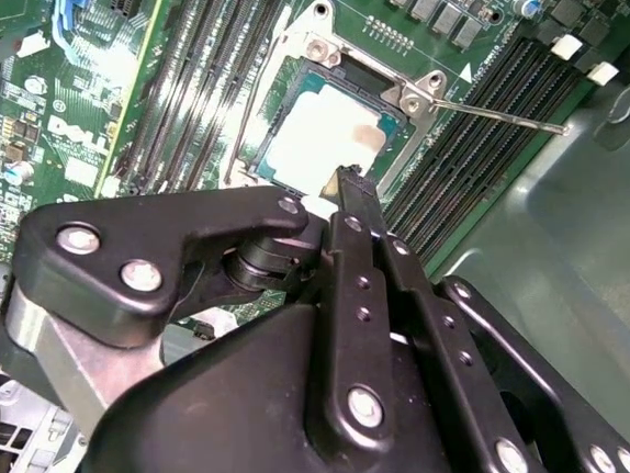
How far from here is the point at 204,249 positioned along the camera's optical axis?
3.78 inches

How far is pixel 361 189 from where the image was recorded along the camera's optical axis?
0.160 m

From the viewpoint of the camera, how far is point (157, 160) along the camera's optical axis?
198 millimetres

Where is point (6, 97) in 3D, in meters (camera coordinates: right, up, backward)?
(-0.133, 0.060, -0.185)

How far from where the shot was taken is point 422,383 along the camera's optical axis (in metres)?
0.087

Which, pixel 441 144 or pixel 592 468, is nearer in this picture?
pixel 592 468

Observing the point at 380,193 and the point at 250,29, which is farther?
the point at 380,193

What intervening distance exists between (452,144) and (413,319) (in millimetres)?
123

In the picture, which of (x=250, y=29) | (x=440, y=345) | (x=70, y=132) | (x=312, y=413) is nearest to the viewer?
(x=312, y=413)

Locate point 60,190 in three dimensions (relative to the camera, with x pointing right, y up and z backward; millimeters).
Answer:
(-124, 23, -211)

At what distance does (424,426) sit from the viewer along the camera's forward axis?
7.6 cm

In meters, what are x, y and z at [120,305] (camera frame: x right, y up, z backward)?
(-0.030, -0.010, -0.066)

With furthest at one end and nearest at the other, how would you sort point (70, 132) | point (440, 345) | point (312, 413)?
point (70, 132) > point (440, 345) > point (312, 413)

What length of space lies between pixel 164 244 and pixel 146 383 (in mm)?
28

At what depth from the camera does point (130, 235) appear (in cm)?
7.9

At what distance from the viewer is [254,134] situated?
0.194 m

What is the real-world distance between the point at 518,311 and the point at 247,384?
0.149 m

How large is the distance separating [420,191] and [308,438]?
166 mm

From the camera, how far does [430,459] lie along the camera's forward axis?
0.070 m

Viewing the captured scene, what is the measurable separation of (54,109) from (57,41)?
0.129 feet

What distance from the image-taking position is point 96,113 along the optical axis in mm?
190

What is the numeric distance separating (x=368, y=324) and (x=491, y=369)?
0.151ft
